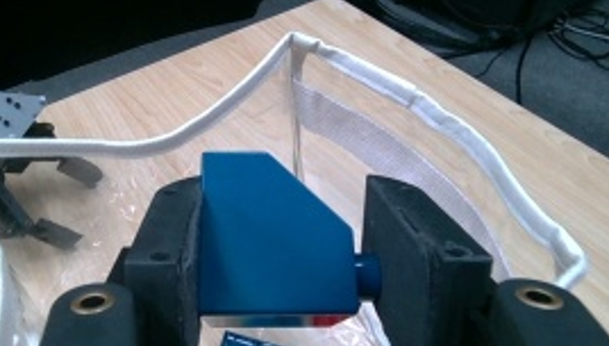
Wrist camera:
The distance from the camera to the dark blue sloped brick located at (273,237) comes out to 10.4 centimetres.
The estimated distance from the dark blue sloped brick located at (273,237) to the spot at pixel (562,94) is 176.1 centimetres.
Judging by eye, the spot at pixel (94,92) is 56.0 centimetres from the camera.
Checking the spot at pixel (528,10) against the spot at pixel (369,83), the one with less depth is the spot at pixel (369,83).
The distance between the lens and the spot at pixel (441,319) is 7.8 centimetres.
